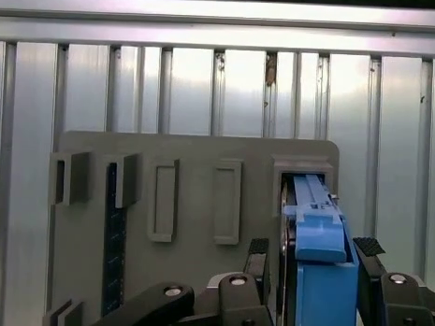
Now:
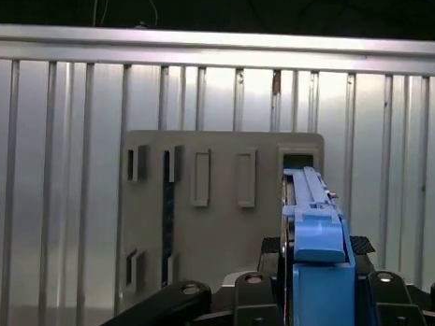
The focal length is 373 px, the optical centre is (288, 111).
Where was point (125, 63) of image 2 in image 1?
[61, 43]
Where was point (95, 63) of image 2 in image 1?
[18, 41]
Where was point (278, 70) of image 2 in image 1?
[273, 52]
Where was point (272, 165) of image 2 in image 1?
[265, 189]
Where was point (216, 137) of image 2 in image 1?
[186, 144]
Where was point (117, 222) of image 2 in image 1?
[47, 265]
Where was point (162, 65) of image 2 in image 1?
[112, 45]
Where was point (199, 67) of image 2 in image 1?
[164, 48]
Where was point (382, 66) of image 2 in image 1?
[417, 47]
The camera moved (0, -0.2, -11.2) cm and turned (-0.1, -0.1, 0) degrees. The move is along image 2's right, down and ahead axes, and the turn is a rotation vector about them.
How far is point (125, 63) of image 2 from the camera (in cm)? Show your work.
Same point in image 1: (61, 43)
Lens distortion: small
Without the rotation = (61, 43) rotated by (0.1, 0.1, 0) degrees = (62, 42)
Parallax in x = 62 − 125 = -63 px
Pixels from centre = 62 − 288 = -226 px
Depth = (focal length × move right − pixels from centre × move ahead) / parallax = (373 × 0 − (-226) × (-11.2)) / (-63) = (0 − 2531.2) / (-63) = -2531.2 / (-63) = 40.2 cm
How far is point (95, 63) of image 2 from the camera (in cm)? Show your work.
Same point in image 1: (18, 41)
Lens distortion: too large to triangulate
Depth ≈ 39.3 cm
